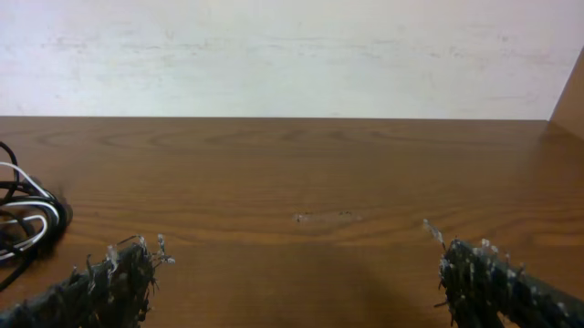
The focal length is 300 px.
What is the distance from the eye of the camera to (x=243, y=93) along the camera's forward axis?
0.592m

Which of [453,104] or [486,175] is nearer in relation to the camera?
[486,175]

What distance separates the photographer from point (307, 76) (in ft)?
1.891

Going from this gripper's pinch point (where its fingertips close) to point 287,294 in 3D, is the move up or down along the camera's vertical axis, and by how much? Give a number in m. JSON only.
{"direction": "down", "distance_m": 0.087}

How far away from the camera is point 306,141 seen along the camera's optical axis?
53.0 cm

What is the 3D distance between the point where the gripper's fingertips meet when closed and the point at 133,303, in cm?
4.7

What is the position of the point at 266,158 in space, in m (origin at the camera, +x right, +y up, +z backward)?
(-0.036, 0.007, -0.479)

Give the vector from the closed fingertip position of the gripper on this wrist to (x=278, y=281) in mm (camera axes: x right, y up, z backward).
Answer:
(-10, -80, -188)

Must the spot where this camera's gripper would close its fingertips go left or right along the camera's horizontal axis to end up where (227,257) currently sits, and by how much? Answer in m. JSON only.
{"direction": "left", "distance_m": 0.064}

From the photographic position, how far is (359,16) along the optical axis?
524mm

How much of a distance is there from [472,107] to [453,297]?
634 millimetres

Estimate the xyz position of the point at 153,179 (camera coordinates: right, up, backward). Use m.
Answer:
(-0.196, -0.024, -0.427)

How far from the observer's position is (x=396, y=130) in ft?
1.876

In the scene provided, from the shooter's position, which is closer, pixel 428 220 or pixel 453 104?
pixel 428 220

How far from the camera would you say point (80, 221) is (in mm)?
349

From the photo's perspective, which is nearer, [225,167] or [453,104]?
[225,167]

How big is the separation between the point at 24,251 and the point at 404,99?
0.627 metres

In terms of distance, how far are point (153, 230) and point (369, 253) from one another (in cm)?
24.1

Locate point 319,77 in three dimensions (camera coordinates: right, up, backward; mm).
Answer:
(60, 165, -578)

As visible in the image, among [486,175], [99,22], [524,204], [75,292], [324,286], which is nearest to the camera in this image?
[75,292]

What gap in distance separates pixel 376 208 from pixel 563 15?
20.30 inches

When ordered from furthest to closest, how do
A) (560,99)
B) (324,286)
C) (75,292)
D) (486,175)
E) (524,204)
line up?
(560,99), (486,175), (524,204), (324,286), (75,292)

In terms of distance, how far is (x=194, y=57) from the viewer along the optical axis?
0.558 metres

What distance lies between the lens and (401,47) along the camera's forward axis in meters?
0.550

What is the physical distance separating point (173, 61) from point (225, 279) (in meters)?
0.440

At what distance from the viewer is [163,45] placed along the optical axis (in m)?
0.545

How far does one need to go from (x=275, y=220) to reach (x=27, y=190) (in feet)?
1.094
